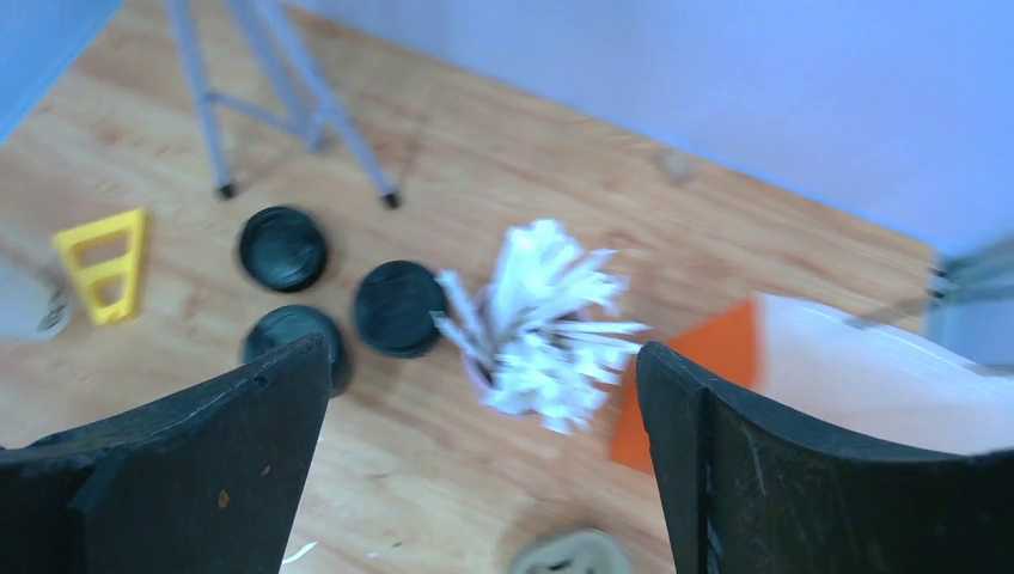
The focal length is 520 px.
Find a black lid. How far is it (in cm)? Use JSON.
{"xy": [283, 244], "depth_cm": 56.1}
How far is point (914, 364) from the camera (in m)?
0.311
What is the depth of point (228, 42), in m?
0.683
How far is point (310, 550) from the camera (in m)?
0.497
